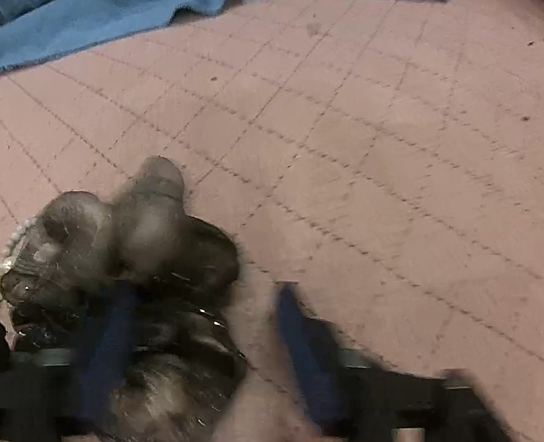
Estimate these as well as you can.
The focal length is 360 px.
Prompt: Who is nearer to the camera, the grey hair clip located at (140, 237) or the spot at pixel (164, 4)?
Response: The grey hair clip located at (140, 237)

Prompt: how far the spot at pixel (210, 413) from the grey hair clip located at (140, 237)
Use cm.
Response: 6.8 centimetres

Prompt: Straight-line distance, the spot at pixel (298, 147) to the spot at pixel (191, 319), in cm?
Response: 11.2 centimetres

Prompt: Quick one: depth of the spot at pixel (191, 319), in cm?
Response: 10.6 centimetres

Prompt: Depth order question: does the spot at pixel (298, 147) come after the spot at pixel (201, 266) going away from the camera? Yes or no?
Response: Yes

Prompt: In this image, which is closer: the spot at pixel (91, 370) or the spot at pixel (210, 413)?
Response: The spot at pixel (91, 370)

